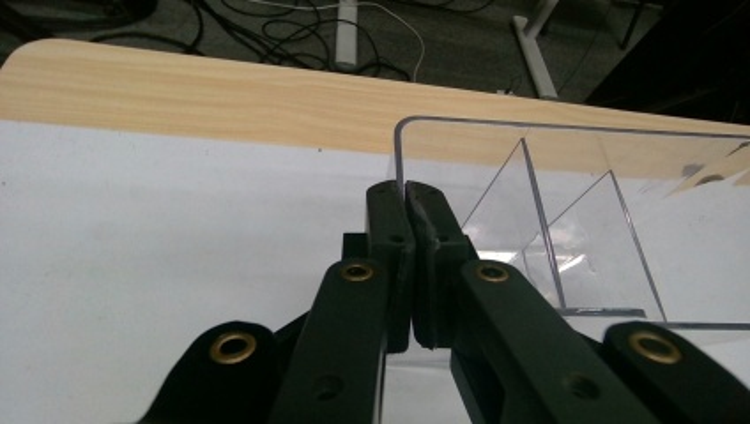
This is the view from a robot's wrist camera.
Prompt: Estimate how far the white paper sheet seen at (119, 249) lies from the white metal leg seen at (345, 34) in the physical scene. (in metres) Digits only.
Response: 1.373

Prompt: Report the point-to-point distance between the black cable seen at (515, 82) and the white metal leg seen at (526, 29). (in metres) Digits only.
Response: 0.280

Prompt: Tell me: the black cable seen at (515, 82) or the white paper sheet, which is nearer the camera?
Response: white paper sheet

